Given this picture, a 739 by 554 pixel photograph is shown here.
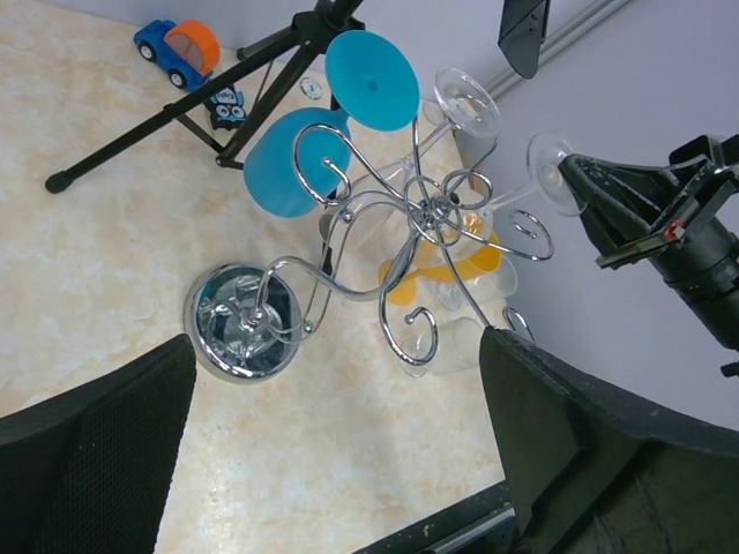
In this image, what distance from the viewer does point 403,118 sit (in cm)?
34.5

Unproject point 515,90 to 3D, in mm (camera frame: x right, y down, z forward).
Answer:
(286, -366, 990)

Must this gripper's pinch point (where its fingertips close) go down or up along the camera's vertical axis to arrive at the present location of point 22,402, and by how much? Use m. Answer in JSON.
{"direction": "down", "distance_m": 0.094}

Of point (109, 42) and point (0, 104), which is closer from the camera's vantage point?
point (0, 104)

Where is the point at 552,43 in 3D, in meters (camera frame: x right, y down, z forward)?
(0.325, -0.416, 0.899)

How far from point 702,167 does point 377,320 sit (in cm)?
43.8

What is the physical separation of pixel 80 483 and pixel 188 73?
25.61 inches

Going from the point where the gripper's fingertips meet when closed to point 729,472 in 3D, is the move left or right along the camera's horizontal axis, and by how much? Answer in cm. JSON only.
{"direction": "right", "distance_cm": 4.7}

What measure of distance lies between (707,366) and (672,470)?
850mm

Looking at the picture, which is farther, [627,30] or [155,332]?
[627,30]

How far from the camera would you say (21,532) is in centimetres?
6.4

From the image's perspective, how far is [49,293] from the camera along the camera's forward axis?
47.4 cm

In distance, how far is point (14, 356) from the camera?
17.33 inches

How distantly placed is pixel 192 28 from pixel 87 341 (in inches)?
15.60

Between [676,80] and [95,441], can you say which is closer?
[95,441]

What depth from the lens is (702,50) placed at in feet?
2.460

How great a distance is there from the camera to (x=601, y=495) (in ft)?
0.272

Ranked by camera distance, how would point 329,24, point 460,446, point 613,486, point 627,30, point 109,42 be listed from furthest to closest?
point 627,30, point 460,446, point 109,42, point 329,24, point 613,486

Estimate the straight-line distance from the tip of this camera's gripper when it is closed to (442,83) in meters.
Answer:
0.311

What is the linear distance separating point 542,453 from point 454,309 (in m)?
0.742

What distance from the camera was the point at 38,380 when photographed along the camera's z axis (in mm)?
446

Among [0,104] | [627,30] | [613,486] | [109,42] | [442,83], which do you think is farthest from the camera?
[627,30]

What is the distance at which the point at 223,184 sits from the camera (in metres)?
0.641

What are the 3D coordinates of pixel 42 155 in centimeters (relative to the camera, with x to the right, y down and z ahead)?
(-35.0, -13.0, 51.2)

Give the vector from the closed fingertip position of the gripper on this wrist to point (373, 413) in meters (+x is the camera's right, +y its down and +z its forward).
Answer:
(0.012, 0.164, 0.522)

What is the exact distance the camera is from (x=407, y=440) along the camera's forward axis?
690 millimetres

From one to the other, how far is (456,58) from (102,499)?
936mm
